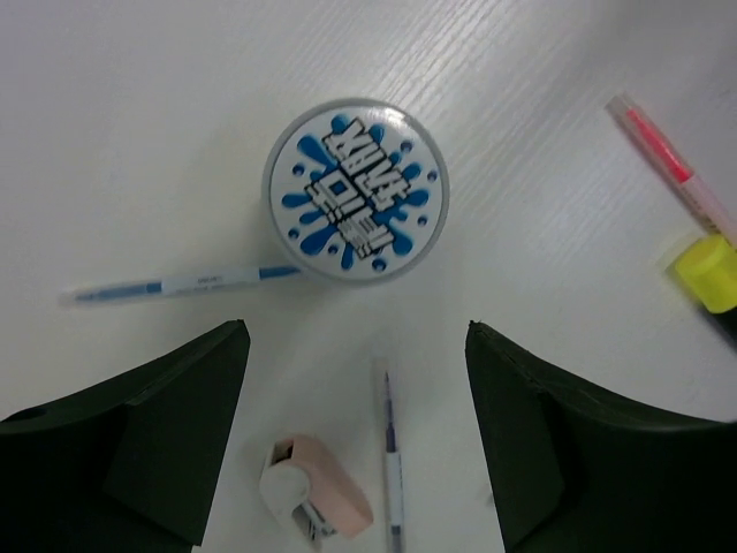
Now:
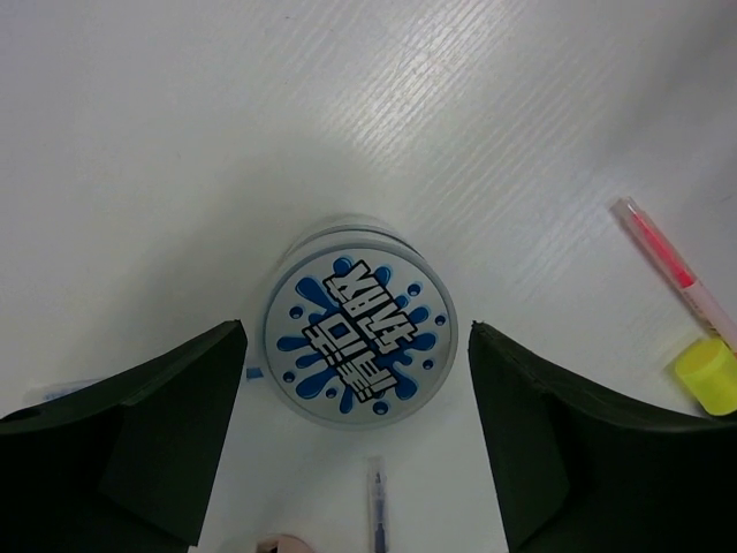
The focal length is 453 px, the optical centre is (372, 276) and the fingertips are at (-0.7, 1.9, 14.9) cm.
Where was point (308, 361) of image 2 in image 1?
[310, 218]
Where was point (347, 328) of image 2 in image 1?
[345, 186]
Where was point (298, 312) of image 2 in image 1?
[300, 170]
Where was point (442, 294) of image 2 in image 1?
[433, 150]
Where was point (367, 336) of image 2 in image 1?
[365, 193]
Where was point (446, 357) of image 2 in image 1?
[439, 215]
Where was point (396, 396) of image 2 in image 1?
[394, 253]
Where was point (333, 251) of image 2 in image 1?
[330, 110]
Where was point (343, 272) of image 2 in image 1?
[340, 130]
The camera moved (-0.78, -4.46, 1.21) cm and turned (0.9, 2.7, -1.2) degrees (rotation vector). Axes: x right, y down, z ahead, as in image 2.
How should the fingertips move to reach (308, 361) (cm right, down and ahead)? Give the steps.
Match in image 1: (310, 218)
Lens distortion: small
Corrected for the turn = (310, 218) rotated by (-0.9, -2.7, 1.2) degrees = (289, 223)
Parallax in y = 223 - 361 = -138 px
Pixels from centre = 223 - 276 = -53 px
Depth = (focal length · move down - pixels from centre · move ahead) / parallax = (453 · (-4.46) - (-53) · 1.21) / (-138) = (-2020.38 - (-64.13)) / (-138) = -1956.25 / (-138) = 14.2 cm
Right of the camera = (x - centre x) · depth / focal length = (308 - 372) · 14.2 / 453 = -2.0 cm
Down from the camera = (y - centre y) · depth / focal length = (361 - 276) · 14.2 / 453 = 2.7 cm
From the fingertips = (right, down, depth) - fingertips = (-2.0, 2.7, 14.2) - (-0.7, 1.9, 14.9) = (-1.3, 0.8, -0.7) cm
Would the fingertips close on that exact spot? yes
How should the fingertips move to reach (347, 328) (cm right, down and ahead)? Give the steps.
Match in image 1: (345, 186)
Lens distortion: small
Corrected for the turn = (345, 186) rotated by (-0.9, -2.7, 1.2) degrees = (325, 192)
Parallax in y = 192 - 328 = -136 px
Pixels from centre = 192 - 276 = -84 px
Depth = (focal length · move down - pixels from centre · move ahead) / parallax = (453 · (-4.46) - (-84) · 1.21) / (-136) = (-2020.38 - (-101.64)) / (-136) = -1918.74 / (-136) = 14.1 cm
Right of the camera = (x - centre x) · depth / focal length = (347 - 372) · 14.1 / 453 = -0.8 cm
Down from the camera = (y - centre y) · depth / focal length = (328 - 276) · 14.1 / 453 = 1.6 cm
From the fingertips = (right, down, depth) - fingertips = (-0.8, 1.6, 14.1) - (-0.7, 1.9, 14.9) = (-0.1, -0.3, -0.8) cm
Would the fingertips close on that exact spot? yes
